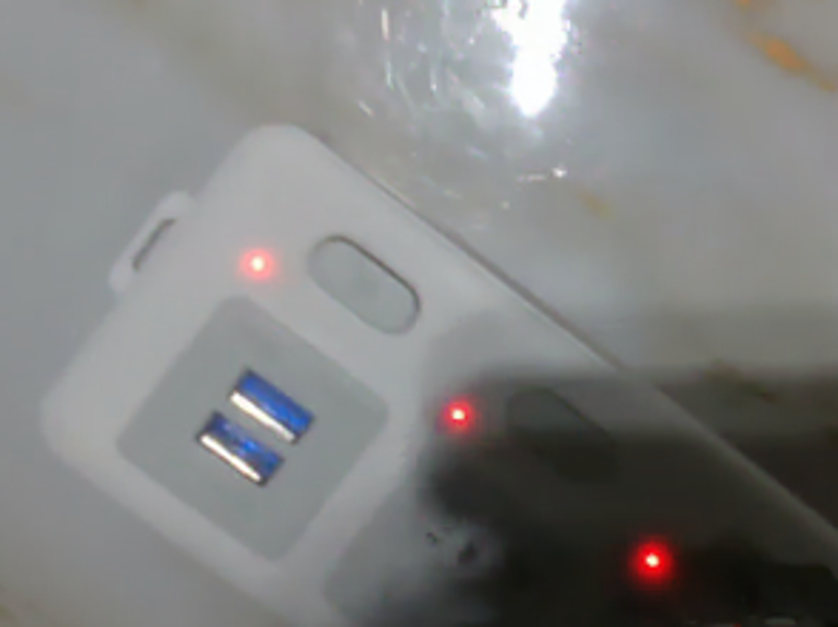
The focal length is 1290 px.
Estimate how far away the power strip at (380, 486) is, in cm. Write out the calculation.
True span ≈ 6.9 cm
Endpoints: (283, 617), (521, 297)
Apparent span = √((521 - 283)² + (617 - 297)²) = 399 px
Depth = focal length × true span / apparent span = 1290 × 6.9 / 399 = 22.3 cm
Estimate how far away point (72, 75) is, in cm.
24.2
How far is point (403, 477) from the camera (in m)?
0.221
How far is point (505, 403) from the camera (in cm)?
22.2
